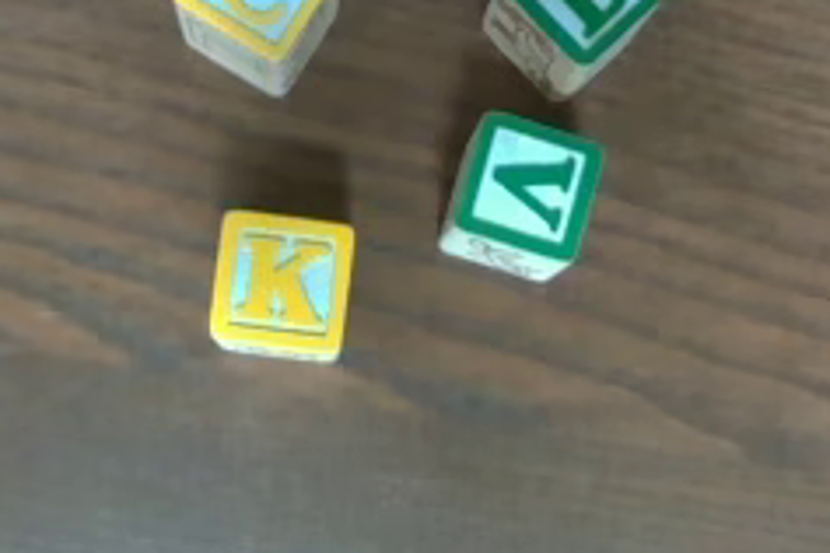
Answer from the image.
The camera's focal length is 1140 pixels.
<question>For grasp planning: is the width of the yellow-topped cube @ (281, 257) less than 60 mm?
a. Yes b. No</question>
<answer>a. Yes</answer>
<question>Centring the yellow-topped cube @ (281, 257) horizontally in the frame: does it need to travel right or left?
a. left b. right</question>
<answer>b. right</answer>
